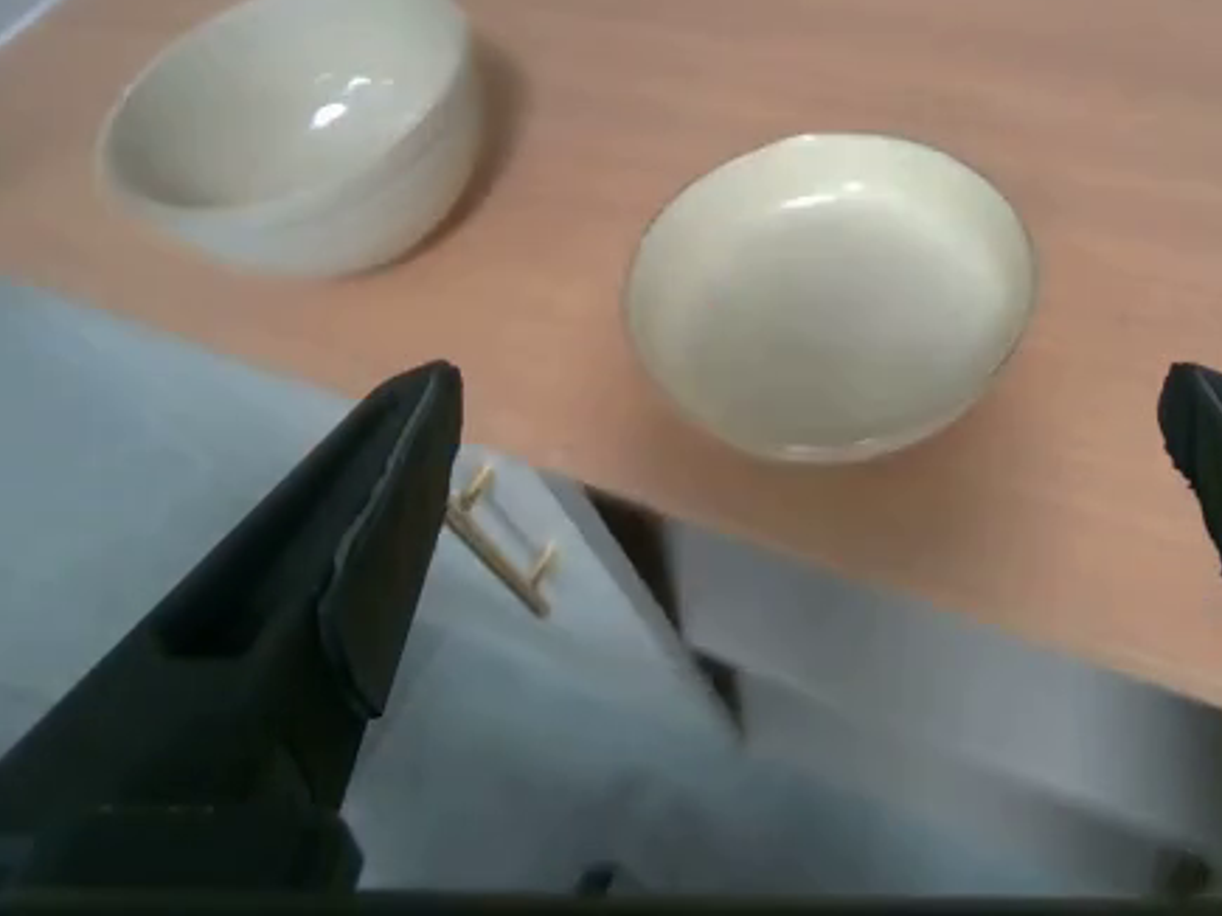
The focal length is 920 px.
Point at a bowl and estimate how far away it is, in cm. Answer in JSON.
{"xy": [293, 119], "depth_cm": 41.0}
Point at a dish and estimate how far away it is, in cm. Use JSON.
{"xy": [832, 290], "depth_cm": 33.9}
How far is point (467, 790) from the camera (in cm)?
101.2
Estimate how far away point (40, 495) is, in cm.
63.6
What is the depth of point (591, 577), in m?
0.508
